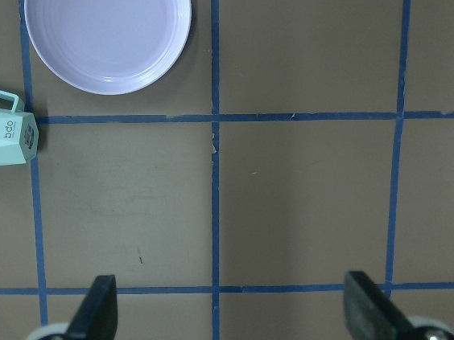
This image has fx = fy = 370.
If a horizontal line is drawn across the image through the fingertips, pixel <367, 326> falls below it.
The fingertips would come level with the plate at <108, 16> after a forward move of 329 millimetres.
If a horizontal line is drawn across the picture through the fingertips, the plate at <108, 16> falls above it.
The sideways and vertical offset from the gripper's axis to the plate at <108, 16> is 128 millimetres to the left and 187 millimetres up.
